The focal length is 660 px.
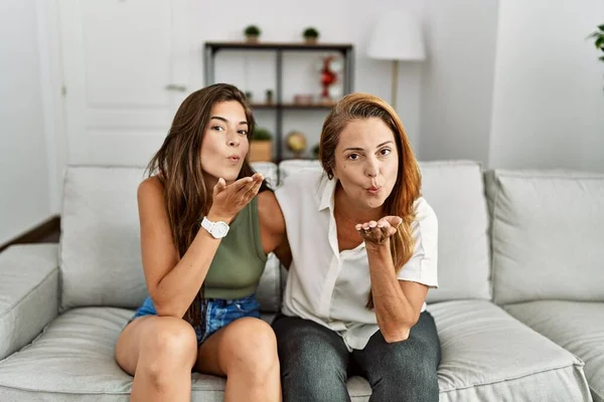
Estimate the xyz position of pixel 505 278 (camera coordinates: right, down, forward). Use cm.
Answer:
(65, 25, 210)

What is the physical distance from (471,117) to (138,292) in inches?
89.3

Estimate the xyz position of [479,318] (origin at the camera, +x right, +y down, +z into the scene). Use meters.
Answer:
(0.51, 0.34, 1.90)

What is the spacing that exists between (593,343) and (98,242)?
1428 millimetres

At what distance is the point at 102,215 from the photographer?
199 cm

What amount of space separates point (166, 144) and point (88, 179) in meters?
0.51

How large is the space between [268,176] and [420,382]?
2.79 ft

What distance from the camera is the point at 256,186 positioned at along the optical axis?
4.70ft

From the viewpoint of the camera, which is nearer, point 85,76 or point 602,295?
point 602,295

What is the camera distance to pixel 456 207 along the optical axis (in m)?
2.05

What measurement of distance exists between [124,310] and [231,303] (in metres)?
0.50

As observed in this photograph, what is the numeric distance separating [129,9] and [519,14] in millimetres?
2594

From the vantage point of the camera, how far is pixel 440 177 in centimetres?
207

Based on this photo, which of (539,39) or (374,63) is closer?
(539,39)

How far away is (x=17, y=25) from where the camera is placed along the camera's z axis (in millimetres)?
3957

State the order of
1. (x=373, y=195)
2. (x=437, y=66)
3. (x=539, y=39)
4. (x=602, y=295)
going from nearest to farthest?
1. (x=373, y=195)
2. (x=602, y=295)
3. (x=539, y=39)
4. (x=437, y=66)

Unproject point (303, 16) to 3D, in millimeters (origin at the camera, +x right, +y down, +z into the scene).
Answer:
(11, -1307, 4664)

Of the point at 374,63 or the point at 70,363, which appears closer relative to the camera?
the point at 70,363

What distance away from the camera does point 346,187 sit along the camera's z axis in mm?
1545

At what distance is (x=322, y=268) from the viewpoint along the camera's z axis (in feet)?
5.41

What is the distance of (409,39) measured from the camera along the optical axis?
420cm

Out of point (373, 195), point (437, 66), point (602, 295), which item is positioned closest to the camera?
point (373, 195)

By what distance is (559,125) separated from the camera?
10.4 ft
